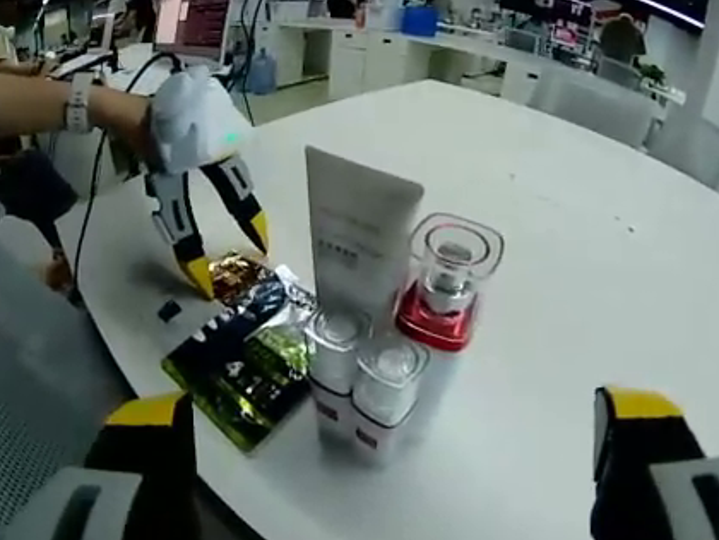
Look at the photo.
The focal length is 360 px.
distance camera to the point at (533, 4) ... 132 inches
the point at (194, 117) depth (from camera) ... 9 inches
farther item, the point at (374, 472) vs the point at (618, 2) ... The point at (618, 2)
